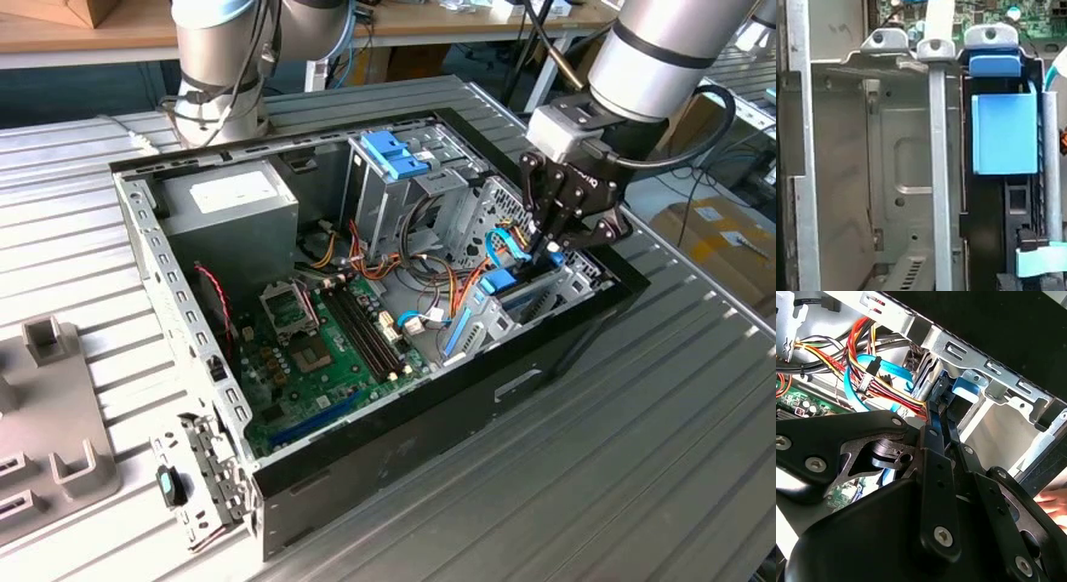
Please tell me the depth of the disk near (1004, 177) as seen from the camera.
16.1 centimetres.
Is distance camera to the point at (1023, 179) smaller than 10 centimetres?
No.
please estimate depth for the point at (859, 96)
30.2 centimetres.
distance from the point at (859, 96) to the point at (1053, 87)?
11.9 centimetres.
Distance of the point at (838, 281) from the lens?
24.6 centimetres.
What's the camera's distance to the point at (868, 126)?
32.0 centimetres.
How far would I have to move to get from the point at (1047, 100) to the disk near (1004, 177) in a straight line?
3.0 centimetres.
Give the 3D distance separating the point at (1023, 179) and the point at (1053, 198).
1.5 centimetres.
